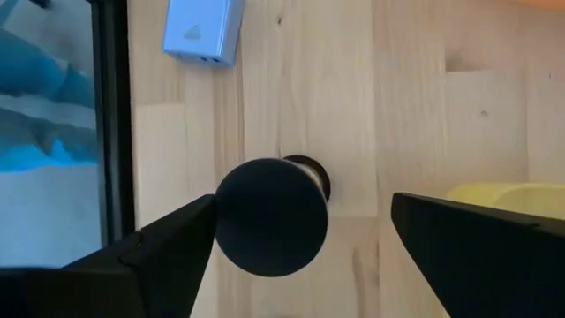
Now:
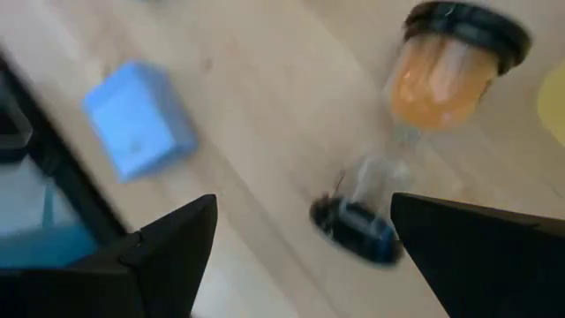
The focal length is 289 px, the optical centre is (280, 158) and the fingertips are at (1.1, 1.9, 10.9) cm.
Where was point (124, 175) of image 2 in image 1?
[163, 48]
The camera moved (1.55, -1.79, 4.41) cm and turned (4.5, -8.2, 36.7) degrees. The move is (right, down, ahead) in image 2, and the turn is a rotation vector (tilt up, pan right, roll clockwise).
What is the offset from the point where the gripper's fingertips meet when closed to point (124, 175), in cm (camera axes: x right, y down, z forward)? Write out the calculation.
In image 1: (163, 48)
Lens distortion: small
Corrected for the turn = (163, 48) rotated by (-4.5, 8.2, -36.7) degrees = (176, 149)
Disparity in x = 176 - 124 = 52 px
Pixels from centre = 176 - 280 = -104 px
Depth = (focal length * move right - pixels from centre * move ahead) / disparity = (289 * 1.55 - (-104) * 4.41) / 52 = (447.95 - (-458.64)) / 52 = 906.59 / 52 = 17.4 cm
Right of the camera = (x - centre x) * depth / focal length = (124 - 280) * 17.4 / 289 = -9.4 cm
Down from the camera = (y - centre y) * depth / focal length = (175 - 158) * 17.4 / 289 = 1.0 cm
Offset = (right, down, depth) - fingertips = (-9.4, 1.0, 17.4) - (1.1, 1.9, 10.9) = (-10.5, -0.9, 6.5) cm
If I closed now, would that point be between the fingertips? no
